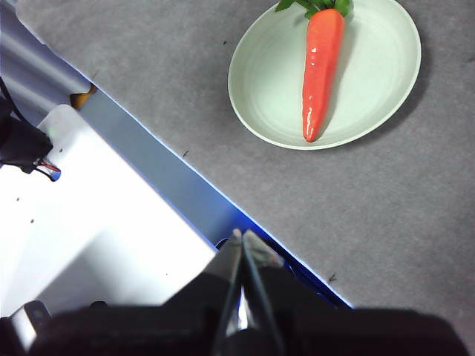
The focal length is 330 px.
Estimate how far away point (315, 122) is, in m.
0.34
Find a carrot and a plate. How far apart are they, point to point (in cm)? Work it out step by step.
Carrot: pixel (325, 29), depth ≈ 34.3 cm
Plate: pixel (380, 52), depth ≈ 35.3 cm
Difference across the image ≈ 6.3 cm
Depth difference = 35.3 − 34.3 = 1.0 cm
Total distance = √(difference across the image² + depth difference²) = √(6.3² + 1.0²) = 6.4 cm
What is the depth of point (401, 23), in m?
0.34
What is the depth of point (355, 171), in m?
0.33
